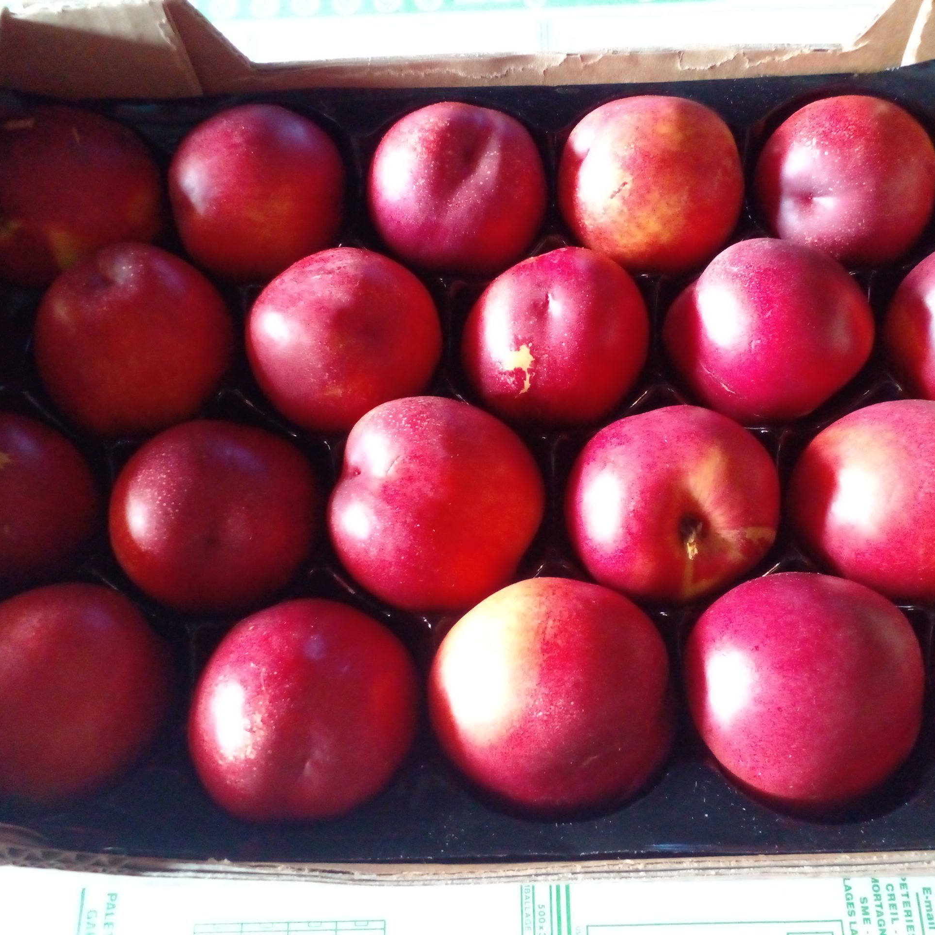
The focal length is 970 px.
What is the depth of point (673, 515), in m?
0.293
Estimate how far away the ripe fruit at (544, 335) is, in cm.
34.3
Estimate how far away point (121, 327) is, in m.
0.320
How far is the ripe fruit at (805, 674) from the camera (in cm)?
30.0
